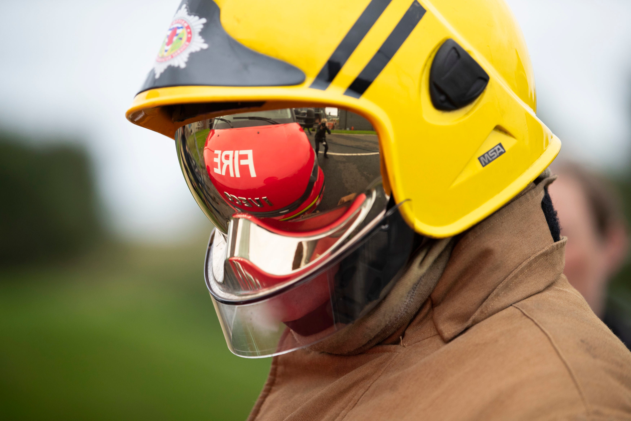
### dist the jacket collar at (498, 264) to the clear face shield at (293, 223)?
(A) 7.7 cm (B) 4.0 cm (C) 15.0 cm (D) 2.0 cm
C

